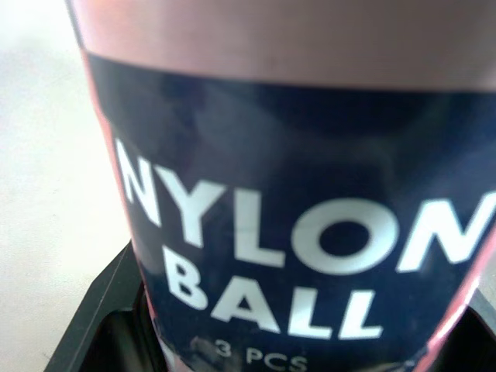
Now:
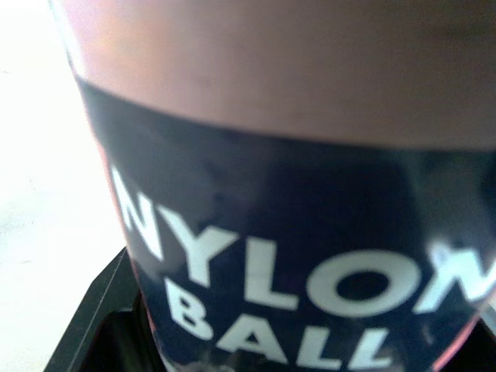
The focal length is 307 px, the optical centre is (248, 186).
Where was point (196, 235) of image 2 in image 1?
moved
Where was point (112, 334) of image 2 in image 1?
on the gripper
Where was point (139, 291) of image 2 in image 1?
on the gripper
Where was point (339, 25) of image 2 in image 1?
out of view
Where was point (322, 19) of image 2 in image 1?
out of view
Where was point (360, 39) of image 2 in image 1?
out of view
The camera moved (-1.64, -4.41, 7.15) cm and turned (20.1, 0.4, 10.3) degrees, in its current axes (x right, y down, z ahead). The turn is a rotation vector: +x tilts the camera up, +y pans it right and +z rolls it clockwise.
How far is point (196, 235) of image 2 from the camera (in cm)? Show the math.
Match in image 1: it moved, so can't triangulate
Depth ≈ 5.1 cm
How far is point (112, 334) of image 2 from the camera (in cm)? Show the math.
Match in image 1: it moves with the camera, so can't triangulate
Depth ≈ 6.0 cm
